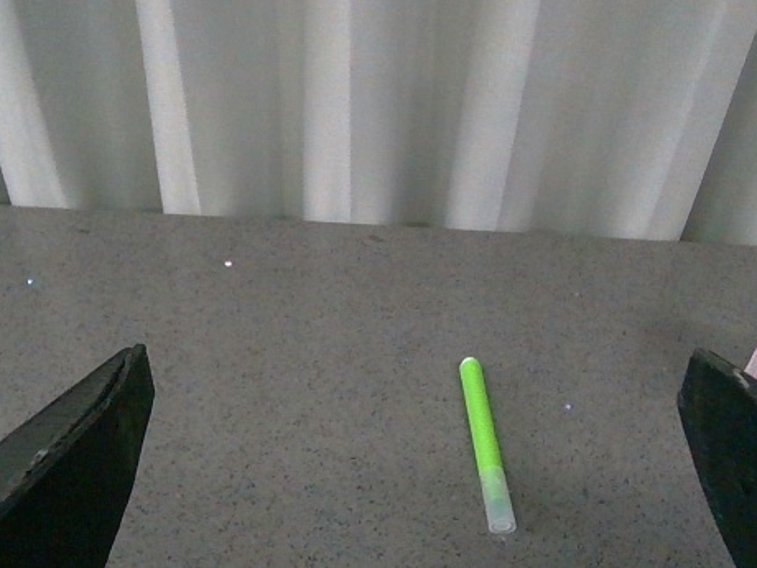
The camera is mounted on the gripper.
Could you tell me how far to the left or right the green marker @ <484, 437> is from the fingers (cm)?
Close to 7.8 cm right.
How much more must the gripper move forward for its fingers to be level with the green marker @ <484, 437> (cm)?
Close to 22.1 cm.
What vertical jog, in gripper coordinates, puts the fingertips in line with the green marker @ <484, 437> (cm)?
Move the gripper 25.0 cm down.
